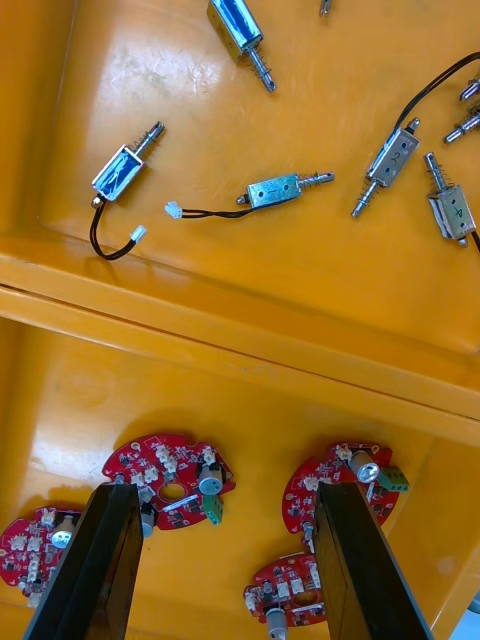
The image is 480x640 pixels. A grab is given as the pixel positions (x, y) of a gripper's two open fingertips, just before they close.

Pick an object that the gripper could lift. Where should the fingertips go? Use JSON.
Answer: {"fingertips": [[257, 163], [275, 224]]}

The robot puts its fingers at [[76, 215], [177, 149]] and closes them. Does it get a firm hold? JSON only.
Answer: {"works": false, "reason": "blocked"}

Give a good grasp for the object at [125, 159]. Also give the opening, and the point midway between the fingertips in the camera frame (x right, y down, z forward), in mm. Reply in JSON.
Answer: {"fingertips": [[96, 153], [147, 196]], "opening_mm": 38, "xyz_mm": [-64, -79, 231]}

